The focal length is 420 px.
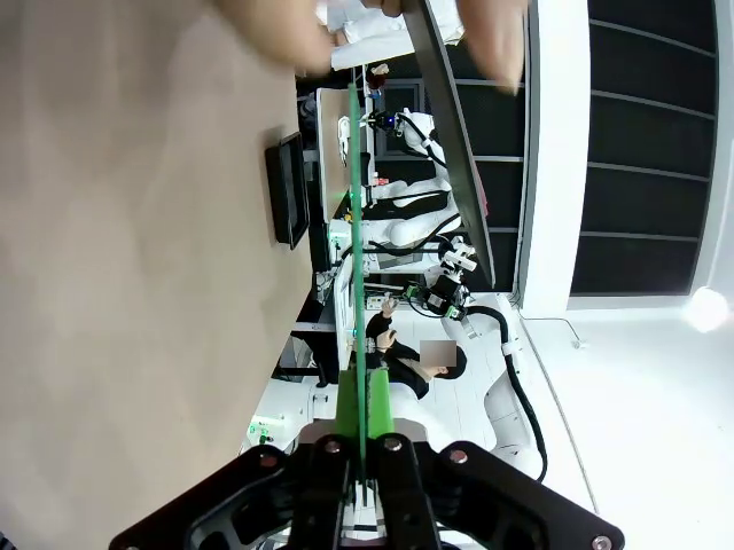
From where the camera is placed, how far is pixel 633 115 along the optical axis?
12.829 ft

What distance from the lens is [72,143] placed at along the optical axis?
0.724 feet

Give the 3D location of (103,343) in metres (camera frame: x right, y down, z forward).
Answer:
(-0.195, 0.046, 0.264)

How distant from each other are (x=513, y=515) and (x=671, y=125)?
18.638ft

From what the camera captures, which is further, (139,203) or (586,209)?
(586,209)

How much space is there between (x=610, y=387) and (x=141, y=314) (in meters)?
4.34

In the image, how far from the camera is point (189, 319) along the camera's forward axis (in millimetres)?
404

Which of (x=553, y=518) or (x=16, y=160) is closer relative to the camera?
(x=553, y=518)

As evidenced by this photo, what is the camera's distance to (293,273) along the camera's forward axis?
2.673 ft

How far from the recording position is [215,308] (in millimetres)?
466

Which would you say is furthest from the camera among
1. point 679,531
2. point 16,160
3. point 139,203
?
point 679,531

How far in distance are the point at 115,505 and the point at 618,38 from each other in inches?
210.79

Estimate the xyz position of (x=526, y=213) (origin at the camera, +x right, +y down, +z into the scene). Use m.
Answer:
(1.867, -0.786, 4.548)

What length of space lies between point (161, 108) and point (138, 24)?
8.5 cm

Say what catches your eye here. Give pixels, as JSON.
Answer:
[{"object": "PCB", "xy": [358, 264]}]

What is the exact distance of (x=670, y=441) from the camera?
9.288ft

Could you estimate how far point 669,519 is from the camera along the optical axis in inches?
85.43

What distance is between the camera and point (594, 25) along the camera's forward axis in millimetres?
3491
